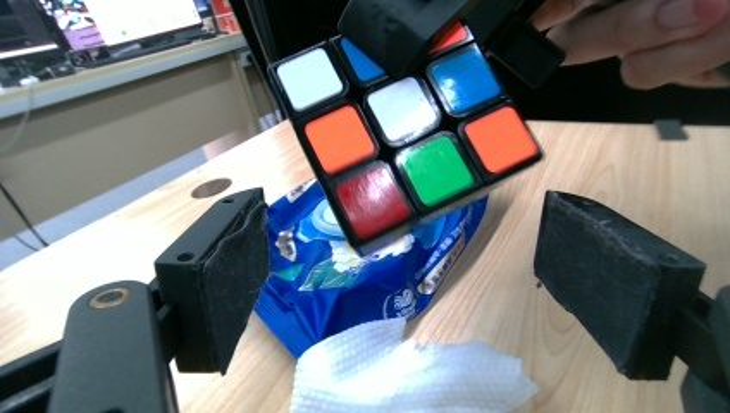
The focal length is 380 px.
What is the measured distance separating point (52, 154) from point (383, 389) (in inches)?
60.30

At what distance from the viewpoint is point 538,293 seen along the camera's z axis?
8.79 inches

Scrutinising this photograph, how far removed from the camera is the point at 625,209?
0.276 meters

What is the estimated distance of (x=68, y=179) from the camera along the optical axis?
51.00 inches

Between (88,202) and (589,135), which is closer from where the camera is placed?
(589,135)

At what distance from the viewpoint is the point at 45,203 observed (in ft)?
4.120

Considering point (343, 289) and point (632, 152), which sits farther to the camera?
point (632, 152)

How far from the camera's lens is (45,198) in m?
1.253

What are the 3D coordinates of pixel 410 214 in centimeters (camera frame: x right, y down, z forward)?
(1.2, 0.2, 9.7)

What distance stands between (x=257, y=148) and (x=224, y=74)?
1.396 m

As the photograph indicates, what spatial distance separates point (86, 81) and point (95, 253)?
1.253 meters

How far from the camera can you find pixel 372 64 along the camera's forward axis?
10.2 cm

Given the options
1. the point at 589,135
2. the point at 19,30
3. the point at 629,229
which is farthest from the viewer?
the point at 19,30

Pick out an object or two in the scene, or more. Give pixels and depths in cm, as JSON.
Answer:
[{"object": "cube", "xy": [405, 129], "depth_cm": 10.0}]

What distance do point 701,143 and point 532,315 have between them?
27.1 cm

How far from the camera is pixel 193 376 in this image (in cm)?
21.6

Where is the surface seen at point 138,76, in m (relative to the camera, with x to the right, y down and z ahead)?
(-0.862, -0.496, 1.416)

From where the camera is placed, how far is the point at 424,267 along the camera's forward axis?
9.06 inches
